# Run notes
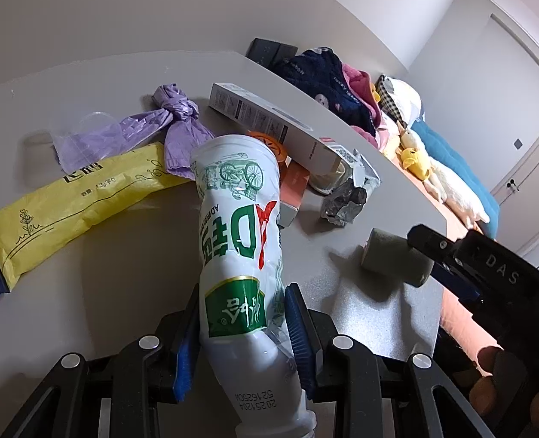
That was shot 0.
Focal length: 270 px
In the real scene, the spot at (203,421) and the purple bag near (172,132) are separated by 18.2 centimeters, point to point.
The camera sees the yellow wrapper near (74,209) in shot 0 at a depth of 10.4 centimeters.
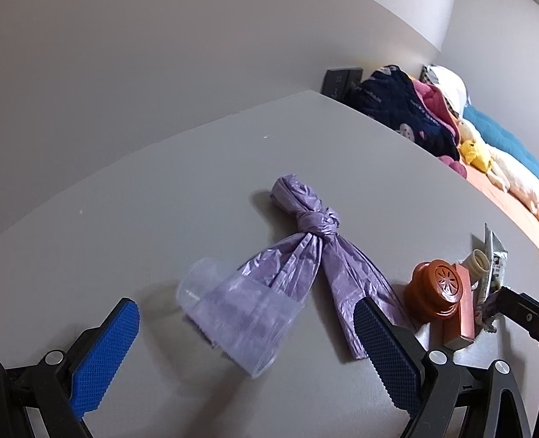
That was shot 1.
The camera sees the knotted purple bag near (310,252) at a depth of 17.1 centimeters.
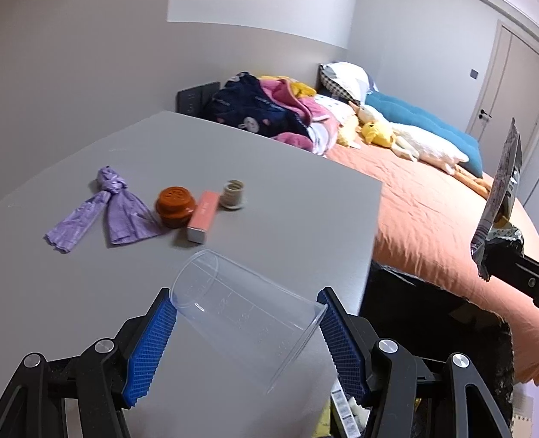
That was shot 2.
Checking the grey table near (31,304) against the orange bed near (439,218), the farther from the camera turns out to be the orange bed.
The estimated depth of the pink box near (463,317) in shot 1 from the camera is 14.4 centimeters.
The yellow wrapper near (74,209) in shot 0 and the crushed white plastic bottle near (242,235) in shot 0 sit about 8.5 centimeters from each other.
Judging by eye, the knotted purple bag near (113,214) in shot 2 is 26.6 centimeters from the camera.
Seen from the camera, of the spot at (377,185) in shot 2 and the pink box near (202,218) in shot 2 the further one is the spot at (377,185) in shot 2.
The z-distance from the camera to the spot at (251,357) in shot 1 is 12.9 centimeters.
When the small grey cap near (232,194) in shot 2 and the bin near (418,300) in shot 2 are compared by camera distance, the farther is the bin.
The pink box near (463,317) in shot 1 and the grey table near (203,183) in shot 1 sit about 23.3 centimeters from each other.
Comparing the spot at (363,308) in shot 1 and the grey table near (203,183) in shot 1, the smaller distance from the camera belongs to the spot at (363,308) in shot 1.
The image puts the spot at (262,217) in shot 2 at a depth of 31.6 centimeters.
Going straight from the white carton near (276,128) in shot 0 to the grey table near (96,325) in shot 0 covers 19.0 centimeters.
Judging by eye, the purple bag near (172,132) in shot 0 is 17.7 centimeters from the camera.
